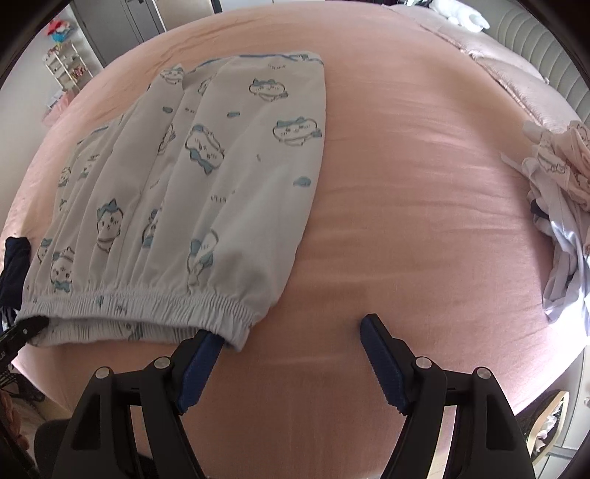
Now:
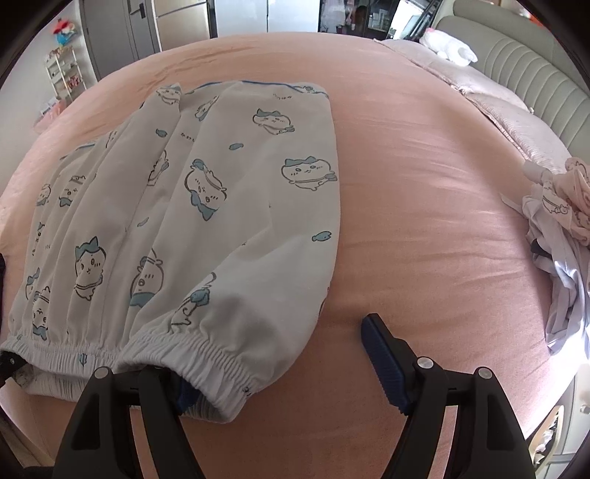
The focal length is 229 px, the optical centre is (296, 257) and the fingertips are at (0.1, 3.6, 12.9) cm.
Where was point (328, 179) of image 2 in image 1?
[313, 136]
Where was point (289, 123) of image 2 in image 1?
[283, 90]
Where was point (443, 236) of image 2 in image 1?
[427, 185]
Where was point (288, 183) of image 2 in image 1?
[278, 141]
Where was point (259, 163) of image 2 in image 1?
[253, 126]
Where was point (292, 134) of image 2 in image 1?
[286, 99]
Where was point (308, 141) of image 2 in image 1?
[299, 104]
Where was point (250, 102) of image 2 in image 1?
[246, 74]
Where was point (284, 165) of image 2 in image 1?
[276, 127]
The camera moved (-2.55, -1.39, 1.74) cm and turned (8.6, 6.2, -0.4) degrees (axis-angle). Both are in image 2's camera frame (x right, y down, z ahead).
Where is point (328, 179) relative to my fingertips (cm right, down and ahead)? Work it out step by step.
Same point in image 1: (313, 136)
Lens distortion: large, but it mostly cancels out here
Corrected for the turn = (313, 136) rotated by (-8.6, -6.2, 0.4) degrees = (289, 177)
Disparity in x = 289 − 328 = -39 px
Pixels from centre = 289 − 296 = -7 px
Depth = (focal length × move right − pixels from centre × move ahead) ÷ disparity = (229 × (-2.55) − (-7) × 1.74) ÷ (-39) = (-583.95 − (-12.18)) ÷ (-39) = -571.77 ÷ (-39) = 14.7 cm
Right of the camera ≈ 2.1 cm
Down from the camera ≈ -5.2 cm
From the fingertips = (right, down, depth) − fingertips = (2.1, -5.2, 14.7) − (0.1, 3.6, 12.9) = (2.0, -8.8, 1.8) cm
Between the fingers? no
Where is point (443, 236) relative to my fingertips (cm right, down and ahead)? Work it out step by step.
Same point in image 1: (427, 185)
Lens distortion: too large to triangulate
Depth ≈ 13.6 cm
Right of the camera ≈ 10.3 cm
Down from the camera ≈ -1.4 cm
From the fingertips = (right, down, depth) − fingertips = (10.3, -1.4, 13.6) − (0.1, 3.6, 12.9) = (10.2, -5.0, 0.7) cm
Between the fingers? no
